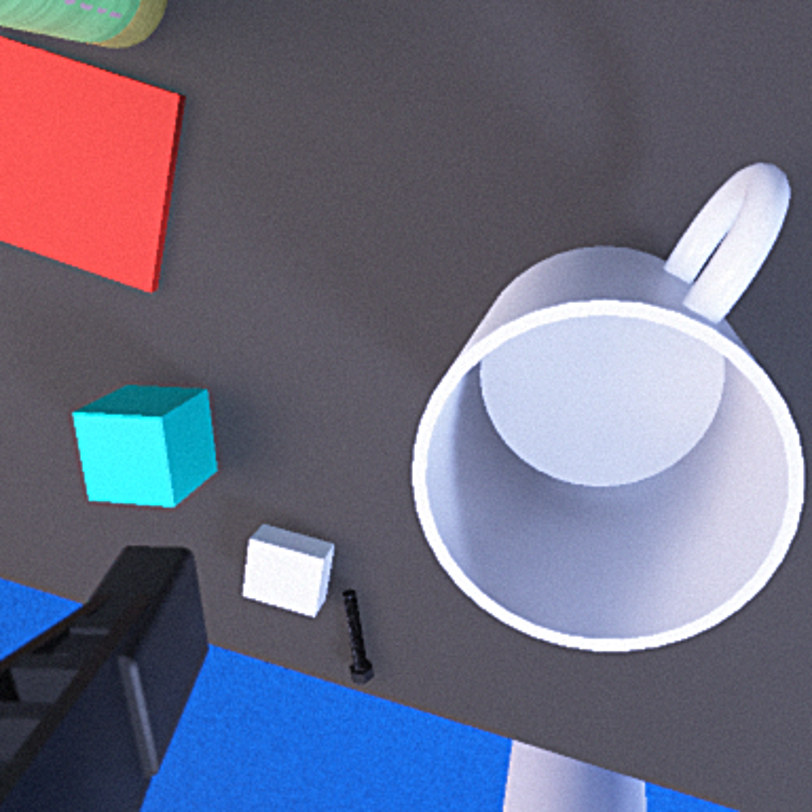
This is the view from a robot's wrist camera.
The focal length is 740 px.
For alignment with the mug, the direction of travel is right.
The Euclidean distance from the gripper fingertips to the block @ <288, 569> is 21.5 centimetres.
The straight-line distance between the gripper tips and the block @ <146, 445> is 20.5 centimetres.
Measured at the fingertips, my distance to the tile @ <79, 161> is 25.2 centimetres.
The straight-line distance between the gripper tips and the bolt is 22.9 centimetres.
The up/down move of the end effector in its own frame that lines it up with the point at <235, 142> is 3.9 centimetres up.
